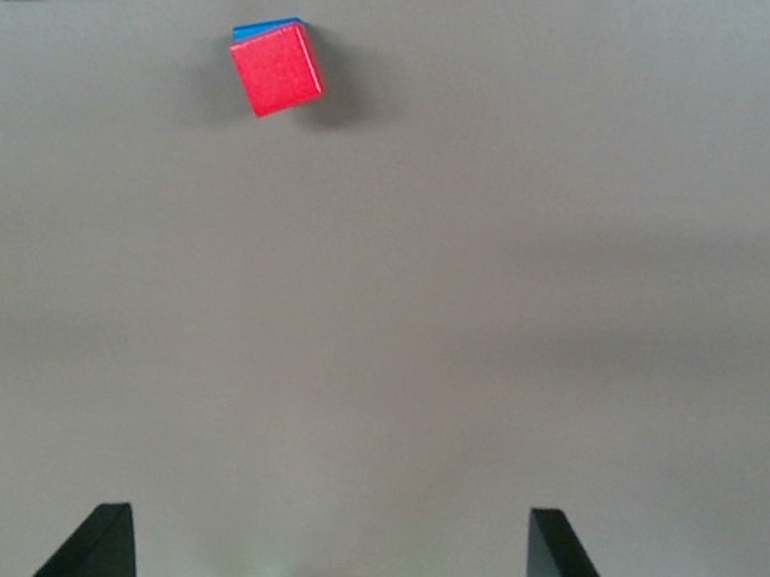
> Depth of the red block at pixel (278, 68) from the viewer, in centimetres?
It's roughly 46.1 cm from the lens.
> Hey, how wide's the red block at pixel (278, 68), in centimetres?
That'd be about 5.2 cm.
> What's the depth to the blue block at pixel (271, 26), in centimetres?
Around 47.7 cm.
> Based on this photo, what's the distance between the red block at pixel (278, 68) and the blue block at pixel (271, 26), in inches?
1.6 in or so.
